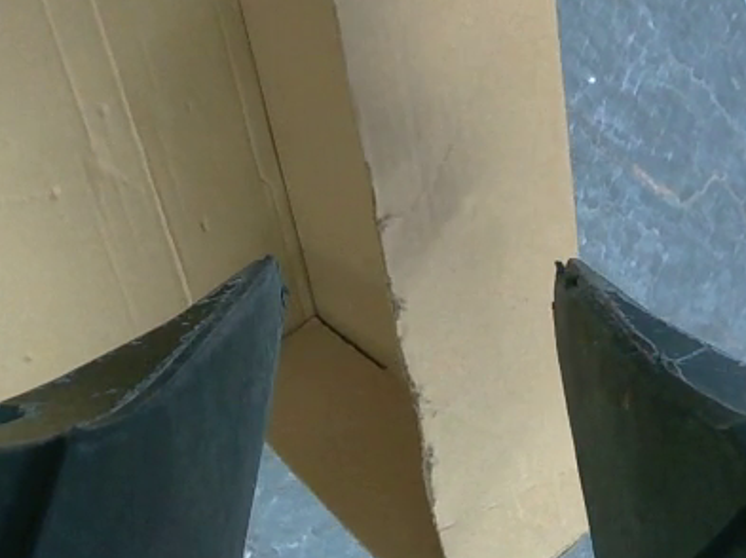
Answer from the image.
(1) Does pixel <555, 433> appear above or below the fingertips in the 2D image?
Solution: below
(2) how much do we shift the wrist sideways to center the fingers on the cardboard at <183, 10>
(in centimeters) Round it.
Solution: left by 10cm
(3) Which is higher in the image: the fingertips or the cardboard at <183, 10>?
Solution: the cardboard at <183, 10>
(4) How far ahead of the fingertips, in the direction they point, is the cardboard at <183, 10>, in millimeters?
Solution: approximately 169mm
